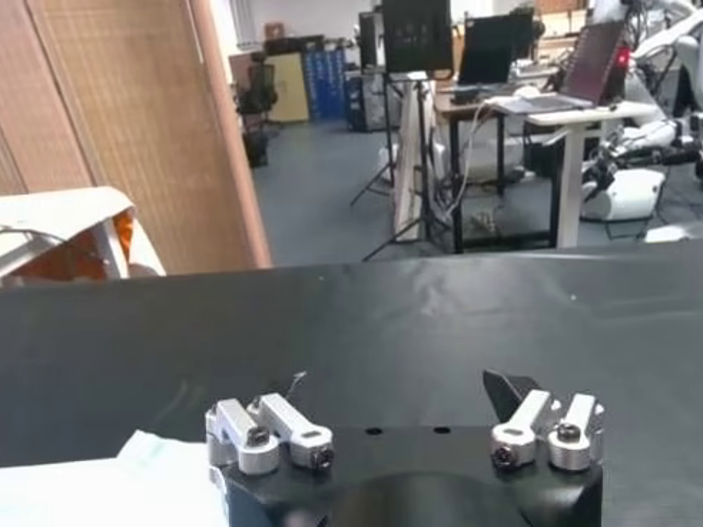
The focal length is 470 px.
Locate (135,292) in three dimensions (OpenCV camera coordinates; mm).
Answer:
(-274, 38, 611)

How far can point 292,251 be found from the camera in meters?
2.85

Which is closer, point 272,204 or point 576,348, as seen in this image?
point 576,348

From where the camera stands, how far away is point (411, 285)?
1.739 feet

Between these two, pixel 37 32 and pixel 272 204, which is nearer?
pixel 37 32

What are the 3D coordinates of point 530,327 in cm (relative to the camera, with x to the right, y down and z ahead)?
(16.7, 5.9, 42.9)

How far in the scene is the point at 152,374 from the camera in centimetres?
44.3

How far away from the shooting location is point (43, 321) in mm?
571

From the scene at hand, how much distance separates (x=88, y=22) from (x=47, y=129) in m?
0.42

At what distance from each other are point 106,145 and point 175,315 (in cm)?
149.8

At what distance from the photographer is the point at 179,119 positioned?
1.84 metres

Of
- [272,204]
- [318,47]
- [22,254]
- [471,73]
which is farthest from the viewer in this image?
[318,47]

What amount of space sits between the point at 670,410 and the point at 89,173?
1939mm

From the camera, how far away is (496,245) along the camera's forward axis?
2451 mm

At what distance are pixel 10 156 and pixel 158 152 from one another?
706 millimetres

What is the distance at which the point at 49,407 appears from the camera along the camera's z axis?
1.381ft

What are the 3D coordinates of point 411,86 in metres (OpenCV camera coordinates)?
(0.302, -0.879, 2.344)

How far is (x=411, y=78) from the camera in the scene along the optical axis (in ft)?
6.93

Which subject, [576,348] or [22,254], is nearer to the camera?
[576,348]

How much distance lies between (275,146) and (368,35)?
3152mm

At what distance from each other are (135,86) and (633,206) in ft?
8.10

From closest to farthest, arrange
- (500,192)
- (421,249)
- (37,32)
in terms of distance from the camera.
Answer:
(37,32) → (421,249) → (500,192)

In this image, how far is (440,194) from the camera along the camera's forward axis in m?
2.43
